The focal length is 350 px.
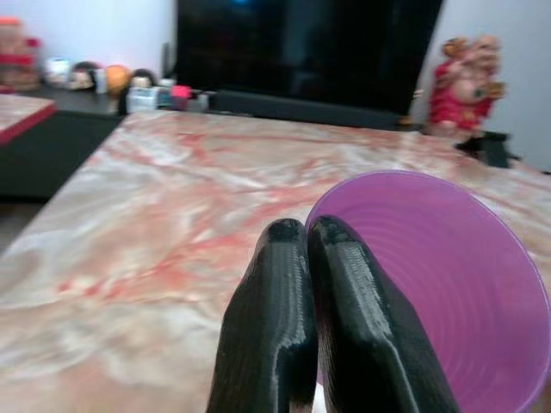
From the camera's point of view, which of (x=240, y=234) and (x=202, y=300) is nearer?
(x=202, y=300)

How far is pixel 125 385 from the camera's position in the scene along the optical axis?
21.4 centimetres

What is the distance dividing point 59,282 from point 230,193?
22.4 centimetres

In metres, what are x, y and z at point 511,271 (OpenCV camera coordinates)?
(0.076, 0.021, 0.113)

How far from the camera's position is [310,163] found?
588 millimetres

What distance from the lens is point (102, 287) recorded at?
11.16 inches

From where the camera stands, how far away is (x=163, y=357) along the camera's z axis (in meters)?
0.234

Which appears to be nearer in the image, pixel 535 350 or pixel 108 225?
pixel 535 350

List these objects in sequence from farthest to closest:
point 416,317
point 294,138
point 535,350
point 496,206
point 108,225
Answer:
point 294,138 → point 496,206 → point 108,225 → point 535,350 → point 416,317

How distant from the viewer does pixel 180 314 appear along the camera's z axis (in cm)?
26.8

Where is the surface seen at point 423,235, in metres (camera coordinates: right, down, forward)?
(0.056, 0.011, 0.134)

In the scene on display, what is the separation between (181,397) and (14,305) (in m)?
0.151

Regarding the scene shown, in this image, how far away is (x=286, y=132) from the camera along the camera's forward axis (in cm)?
78.5

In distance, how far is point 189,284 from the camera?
11.75 inches

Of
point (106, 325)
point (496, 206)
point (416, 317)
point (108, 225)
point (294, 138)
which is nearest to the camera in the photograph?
point (416, 317)

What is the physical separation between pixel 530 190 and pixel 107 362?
714 millimetres

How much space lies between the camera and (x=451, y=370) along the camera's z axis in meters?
0.119

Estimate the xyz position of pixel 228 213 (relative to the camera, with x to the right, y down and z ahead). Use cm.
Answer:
(-5.7, 0.7, 41.0)

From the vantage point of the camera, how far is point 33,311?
25.5 cm

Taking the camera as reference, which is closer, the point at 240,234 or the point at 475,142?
the point at 240,234

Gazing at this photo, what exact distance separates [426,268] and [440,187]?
1.36 inches

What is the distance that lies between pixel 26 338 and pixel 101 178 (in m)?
0.258

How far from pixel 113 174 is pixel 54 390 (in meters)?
0.314
